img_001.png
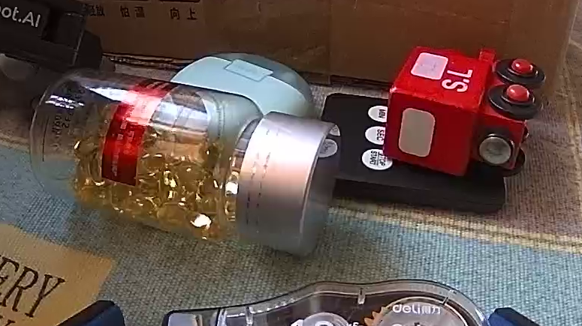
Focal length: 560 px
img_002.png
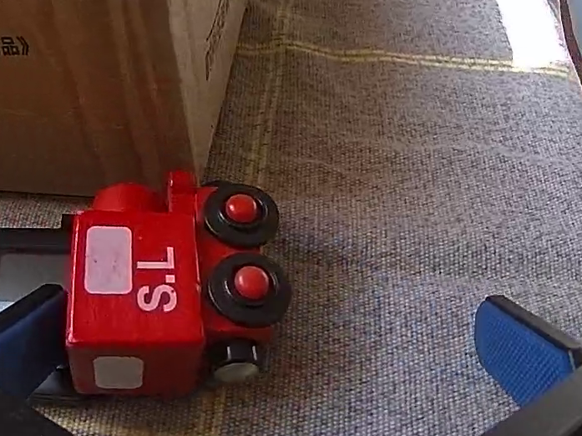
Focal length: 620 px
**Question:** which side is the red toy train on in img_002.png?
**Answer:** Left

